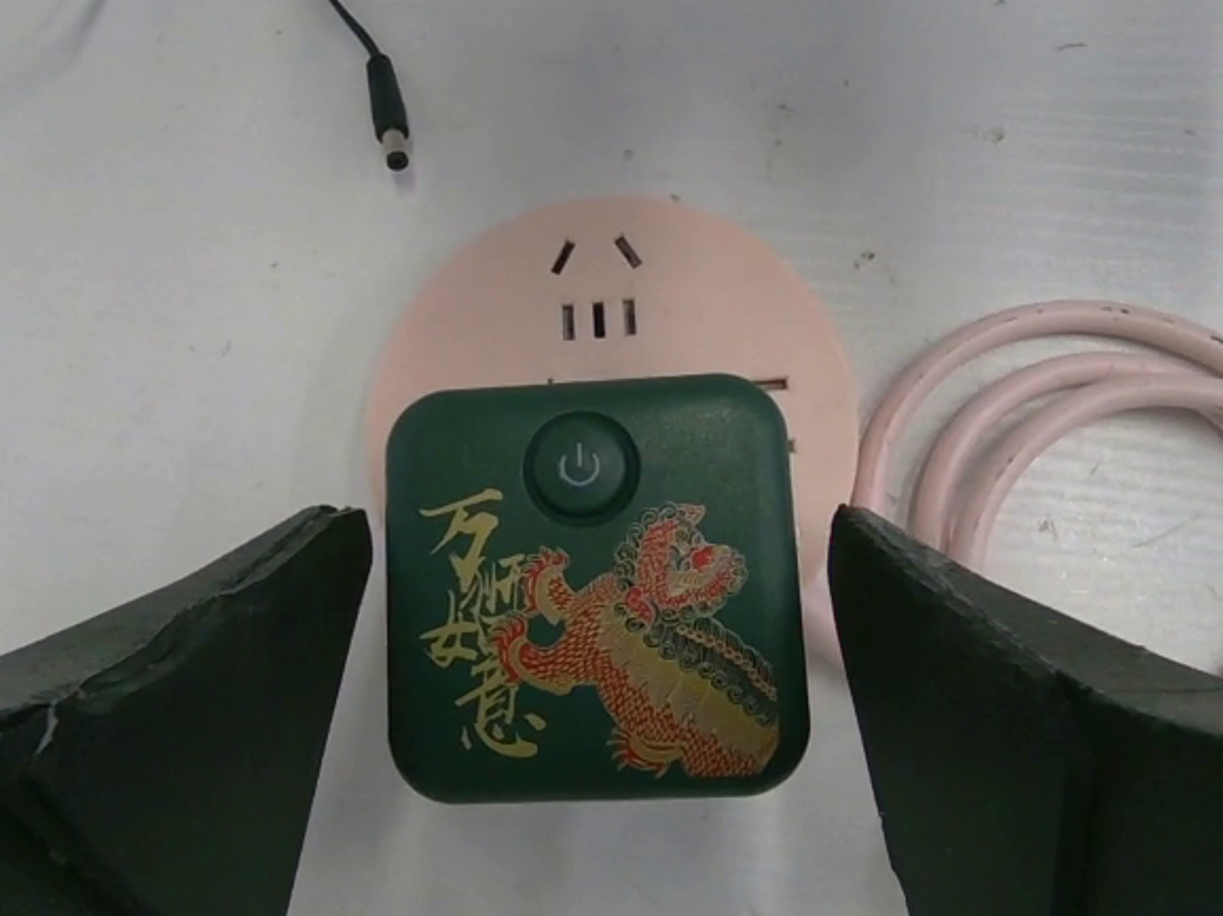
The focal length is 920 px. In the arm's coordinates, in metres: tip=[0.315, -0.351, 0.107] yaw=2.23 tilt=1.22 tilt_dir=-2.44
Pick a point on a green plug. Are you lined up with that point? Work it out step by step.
Green plug: pixel (591, 578)
Where the gripper would land, going straight down: (592, 528)
Offset right in the picture ≈ 0.004 m
Offset up in the picture ≈ -0.013 m
Picture right, in the arm's axes = (cos(yaw), sin(yaw)) = (cos(2.23), sin(2.23)) = (-0.612, 0.790)
Picture up, in the arm's axes = (-sin(yaw), cos(yaw)) = (-0.790, -0.612)
Move = offset right × picture right + offset up × picture up = 0.004 × (-0.612, 0.790) + (-0.013) × (-0.790, -0.612) = (0.008, 0.011) m
New position = tip + move = (0.315, -0.351) + (0.008, 0.011) = (0.323, -0.340) m
Length of the move = √(0.008² + 0.011²) = 0.014 m
Lined up (within 0.02 m)? 0.014 < 0.02, so yes
